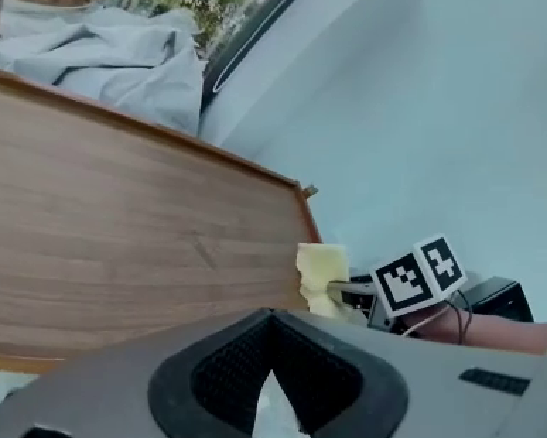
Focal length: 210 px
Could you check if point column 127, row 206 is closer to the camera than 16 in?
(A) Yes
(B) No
(A) Yes
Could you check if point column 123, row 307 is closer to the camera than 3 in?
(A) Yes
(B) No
(B) No
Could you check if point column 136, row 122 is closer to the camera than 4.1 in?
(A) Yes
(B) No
(B) No
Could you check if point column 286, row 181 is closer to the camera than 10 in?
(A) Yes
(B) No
(B) No
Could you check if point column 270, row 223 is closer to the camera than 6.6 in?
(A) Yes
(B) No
(B) No
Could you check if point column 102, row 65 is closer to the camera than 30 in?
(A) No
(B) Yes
(B) Yes
